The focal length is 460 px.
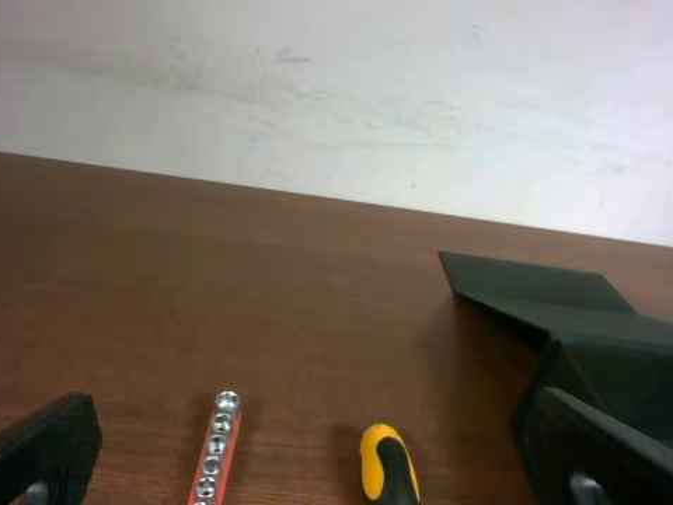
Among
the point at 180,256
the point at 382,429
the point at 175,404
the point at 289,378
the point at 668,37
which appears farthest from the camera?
the point at 668,37

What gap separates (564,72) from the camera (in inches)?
22.19

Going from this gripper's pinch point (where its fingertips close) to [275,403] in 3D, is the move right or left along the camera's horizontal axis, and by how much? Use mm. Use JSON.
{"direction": "left", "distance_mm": 37}

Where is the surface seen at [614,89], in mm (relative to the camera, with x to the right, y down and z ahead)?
(344, -202, 574)

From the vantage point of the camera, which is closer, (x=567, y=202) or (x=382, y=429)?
(x=382, y=429)

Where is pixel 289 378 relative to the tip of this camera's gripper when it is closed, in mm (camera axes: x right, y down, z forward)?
(-29, 57, 235)

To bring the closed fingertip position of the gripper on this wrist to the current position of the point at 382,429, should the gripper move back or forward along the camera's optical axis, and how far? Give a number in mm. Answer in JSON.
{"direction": "forward", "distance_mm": 173}

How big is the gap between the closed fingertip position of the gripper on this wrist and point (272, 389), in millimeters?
234

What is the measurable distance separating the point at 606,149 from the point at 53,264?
2.174 ft

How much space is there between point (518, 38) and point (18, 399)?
1.971ft

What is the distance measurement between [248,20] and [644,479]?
56.7 centimetres

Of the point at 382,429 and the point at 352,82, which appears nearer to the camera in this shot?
the point at 382,429

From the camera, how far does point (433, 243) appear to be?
0.567 m

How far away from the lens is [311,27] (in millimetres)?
530

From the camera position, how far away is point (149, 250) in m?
0.442

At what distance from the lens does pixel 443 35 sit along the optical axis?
540mm

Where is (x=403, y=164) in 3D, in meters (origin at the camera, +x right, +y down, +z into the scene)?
(0.088, -0.117, 0.616)

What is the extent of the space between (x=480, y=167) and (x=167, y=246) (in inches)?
16.31

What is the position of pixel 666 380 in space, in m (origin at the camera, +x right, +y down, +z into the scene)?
(0.217, 0.085, 0.306)

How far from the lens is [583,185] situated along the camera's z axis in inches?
25.07

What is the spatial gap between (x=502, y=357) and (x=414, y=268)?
14.0 centimetres

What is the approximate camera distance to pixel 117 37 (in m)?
0.522

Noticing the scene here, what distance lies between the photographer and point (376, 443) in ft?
0.849

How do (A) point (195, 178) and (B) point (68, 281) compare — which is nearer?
(B) point (68, 281)

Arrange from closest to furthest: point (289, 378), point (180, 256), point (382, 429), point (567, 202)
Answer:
point (382, 429) → point (289, 378) → point (180, 256) → point (567, 202)

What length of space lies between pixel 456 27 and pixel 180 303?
17.26 inches

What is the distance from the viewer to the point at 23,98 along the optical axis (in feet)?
1.795
